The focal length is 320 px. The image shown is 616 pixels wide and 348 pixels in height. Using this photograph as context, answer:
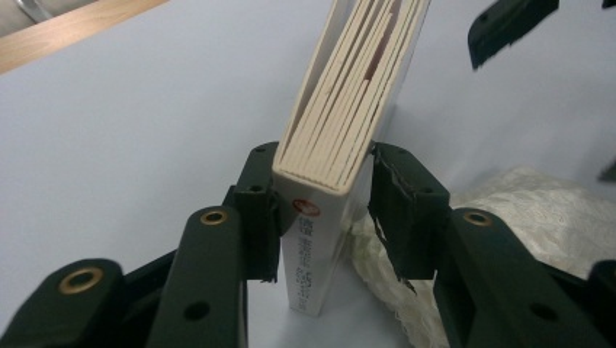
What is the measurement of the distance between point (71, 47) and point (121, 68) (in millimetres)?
64

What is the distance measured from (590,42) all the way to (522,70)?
0.098m

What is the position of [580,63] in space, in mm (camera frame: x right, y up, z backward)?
(261, 107, -300)

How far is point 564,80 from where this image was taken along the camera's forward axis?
286mm

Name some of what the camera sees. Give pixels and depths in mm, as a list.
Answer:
- board book (342,137): 80 mm
- cloth (538,210): 162 mm

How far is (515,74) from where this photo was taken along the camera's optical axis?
11.35 inches

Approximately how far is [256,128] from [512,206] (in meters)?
0.173

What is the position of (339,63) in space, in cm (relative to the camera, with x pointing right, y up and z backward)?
(0.9, 3.1, -8.8)

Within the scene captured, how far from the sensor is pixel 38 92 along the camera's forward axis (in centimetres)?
25.7

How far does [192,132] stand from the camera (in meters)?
0.236

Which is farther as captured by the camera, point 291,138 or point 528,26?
point 528,26

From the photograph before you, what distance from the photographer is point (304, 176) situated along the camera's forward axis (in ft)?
0.248

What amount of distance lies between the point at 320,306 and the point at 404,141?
0.139m

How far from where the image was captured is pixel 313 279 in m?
0.119

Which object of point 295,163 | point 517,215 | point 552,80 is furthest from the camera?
point 552,80

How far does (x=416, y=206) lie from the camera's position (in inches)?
3.04

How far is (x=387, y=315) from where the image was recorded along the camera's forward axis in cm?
17.0

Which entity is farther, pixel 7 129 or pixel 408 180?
pixel 7 129
